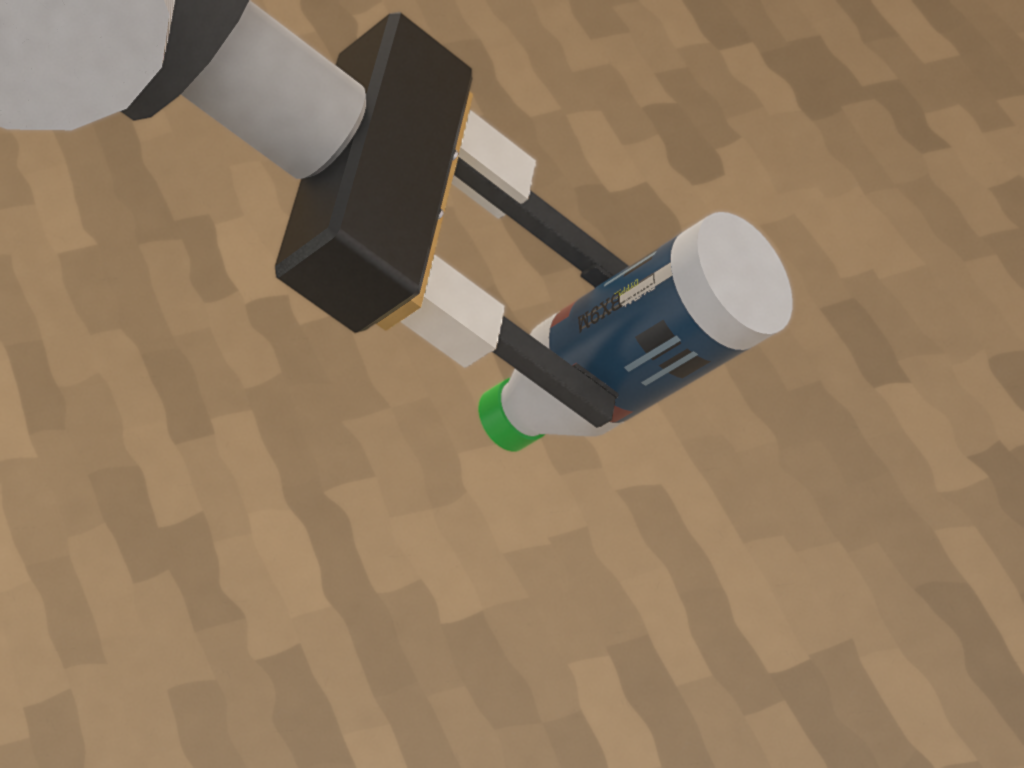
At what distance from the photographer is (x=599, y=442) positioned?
2.65m

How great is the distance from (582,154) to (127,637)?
0.88 m

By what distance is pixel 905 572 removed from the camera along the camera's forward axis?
251.5cm

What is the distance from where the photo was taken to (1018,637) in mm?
2453

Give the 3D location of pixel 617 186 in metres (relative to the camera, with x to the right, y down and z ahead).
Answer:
(0.124, -0.232, 2.956)

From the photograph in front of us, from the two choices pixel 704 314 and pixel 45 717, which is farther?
pixel 45 717

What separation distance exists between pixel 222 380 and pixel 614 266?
1691 mm

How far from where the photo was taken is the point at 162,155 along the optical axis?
9.850 ft

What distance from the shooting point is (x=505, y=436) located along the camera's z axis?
1084 mm

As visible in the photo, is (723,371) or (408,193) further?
(723,371)

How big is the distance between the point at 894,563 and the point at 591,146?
73.2 centimetres

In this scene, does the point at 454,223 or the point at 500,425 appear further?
the point at 454,223

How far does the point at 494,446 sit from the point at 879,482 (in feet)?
1.32

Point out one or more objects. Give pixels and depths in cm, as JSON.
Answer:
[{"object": "bottle", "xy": [652, 329], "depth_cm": 100.8}]

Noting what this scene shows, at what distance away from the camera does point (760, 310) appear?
39.52 inches

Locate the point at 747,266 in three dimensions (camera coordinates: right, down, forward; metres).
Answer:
(0.095, -0.047, 1.011)

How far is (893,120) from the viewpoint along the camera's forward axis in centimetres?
304.5

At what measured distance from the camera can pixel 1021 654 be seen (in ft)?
8.00
